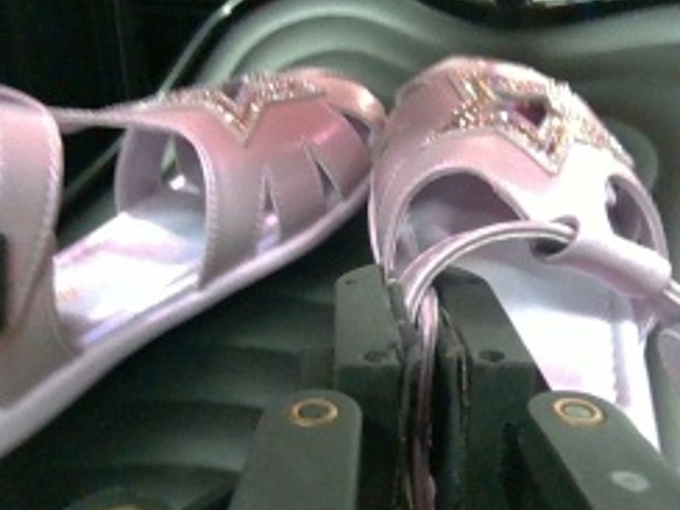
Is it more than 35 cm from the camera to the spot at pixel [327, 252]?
No
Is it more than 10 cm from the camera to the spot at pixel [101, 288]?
Yes
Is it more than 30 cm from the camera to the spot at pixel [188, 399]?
No
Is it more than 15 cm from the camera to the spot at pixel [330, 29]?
Yes
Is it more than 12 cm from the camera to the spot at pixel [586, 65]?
Yes
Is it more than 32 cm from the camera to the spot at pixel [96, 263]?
No
